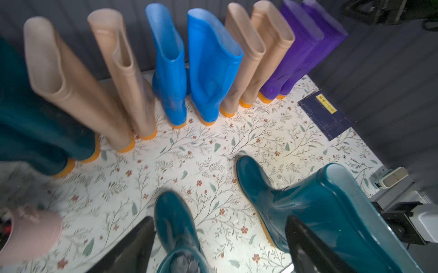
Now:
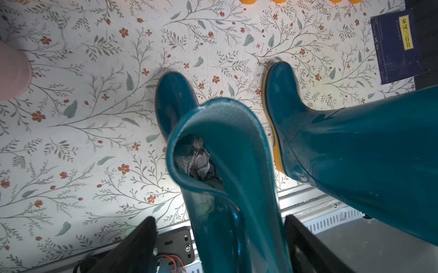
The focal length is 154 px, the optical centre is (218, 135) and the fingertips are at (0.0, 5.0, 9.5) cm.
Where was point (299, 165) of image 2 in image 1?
[282, 239]
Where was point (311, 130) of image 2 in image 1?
[277, 207]
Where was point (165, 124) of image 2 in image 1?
[163, 234]
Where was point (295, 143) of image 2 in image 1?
[272, 220]
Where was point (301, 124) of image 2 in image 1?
[269, 203]
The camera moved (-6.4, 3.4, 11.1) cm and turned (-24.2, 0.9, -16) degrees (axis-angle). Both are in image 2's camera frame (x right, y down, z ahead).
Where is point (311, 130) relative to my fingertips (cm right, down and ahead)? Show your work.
Same point in image 1: (277, 207)
Lens distortion: small
Without the rotation = (277, 207) rotated by (24.2, -0.9, 16) degrees = (257, 149)
Parallax in x = 257 - 311 = -54 px
Pixels from centre = 257 - 218 = 39 px
Depth = (focal length * move right - pixels from centre * move ahead) / parallax = (154 * (-6.4) - 39 * 11.1) / (-54) = (-985.6 - 432.9) / (-54) = -1418.5 / (-54) = 26.3 cm
Right of the camera = (x - centre x) * depth / focal length = (311 - 218) * 26.3 / 154 = 15.9 cm
Down from the camera = (y - centre y) * depth / focal length = (130 - 135) * 26.3 / 154 = -0.9 cm
From the fingertips = (right, down, depth) - fingertips = (15.9, -0.9, 26.3) - (0.0, 5.0, 9.5) = (15.9, -5.9, 16.8) cm
Between the fingers? no
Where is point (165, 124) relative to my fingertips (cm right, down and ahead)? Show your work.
Same point in image 1: (163, 234)
Lens distortion: small, but non-square pixels can throw off triangulation
Depth by eye: about 27.3 cm
Right of the camera = (x - centre x) * depth / focal length = (165 - 218) * 27.3 / 154 = -9.4 cm
Down from the camera = (y - centre y) * depth / focal length = (124 - 135) * 27.3 / 154 = -2.0 cm
From the fingertips = (right, down, depth) - fingertips = (-9.4, -2.0, 27.3) - (0.0, 5.0, 9.5) = (-9.4, -7.0, 17.8) cm
Between the fingers? no
